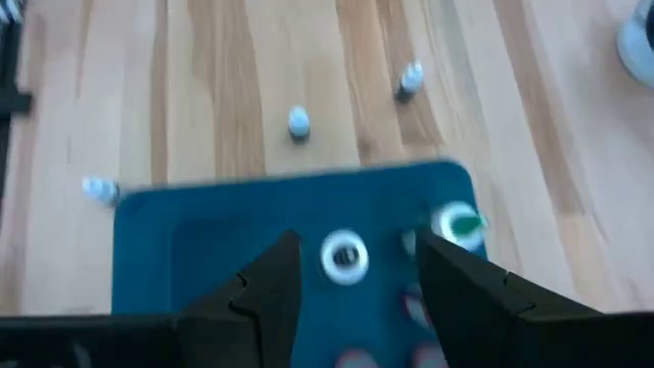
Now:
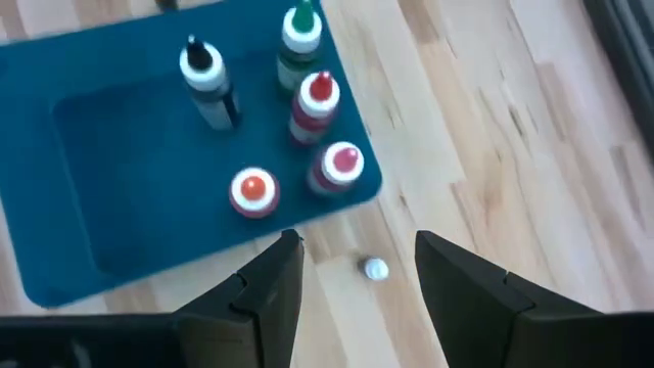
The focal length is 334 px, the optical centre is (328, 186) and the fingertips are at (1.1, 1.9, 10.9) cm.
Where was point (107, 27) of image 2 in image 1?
[241, 185]
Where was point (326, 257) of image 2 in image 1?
out of view
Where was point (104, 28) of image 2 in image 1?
[237, 185]
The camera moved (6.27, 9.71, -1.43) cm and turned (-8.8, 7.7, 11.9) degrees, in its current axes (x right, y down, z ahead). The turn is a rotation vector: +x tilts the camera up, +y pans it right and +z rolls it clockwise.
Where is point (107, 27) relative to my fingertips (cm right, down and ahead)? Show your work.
In image 1: (241, 185)
Lens distortion: small
With the camera's turn undone = (241, 185) rotated by (8.8, -7.7, -11.9) degrees = (187, 156)
Parallax in y = 156 - 27 = 129 px
Pixels from centre = 156 - 186 = -30 px
Depth = (focal length * move down - pixels from centre * move ahead) / parallax = (334 * 9.71 - (-30) * (-1.43)) / 129 = (3243.14 - 42.9) / 129 = 3200.24 / 129 = 24.8 cm
Right of the camera: about -16.6 cm
Down from the camera: about -12.1 cm
Offset = (right, down, depth) - fingertips = (-16.6, -12.1, 24.8) - (1.1, 1.9, 10.9) = (-17.7, -14.0, 13.9) cm
Would the fingertips close on that exact spot? no
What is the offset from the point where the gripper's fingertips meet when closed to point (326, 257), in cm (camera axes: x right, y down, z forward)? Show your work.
In image 1: out of view, so can't triangulate
Estimated depth: about 30.7 cm
Right of the camera = (x - centre x) * depth / focal length = (326 - 328) * 30.7 / 334 = -0.2 cm
Down from the camera = (y - centre y) * depth / focal length = (257 - 186) * 30.7 / 334 = 6.5 cm
Offset = (right, down, depth) - fingertips = (-0.2, 6.5, 30.7) - (1.1, 1.9, 10.9) = (-1.3, 4.6, 19.8) cm
Would the fingertips close on that exact spot? no
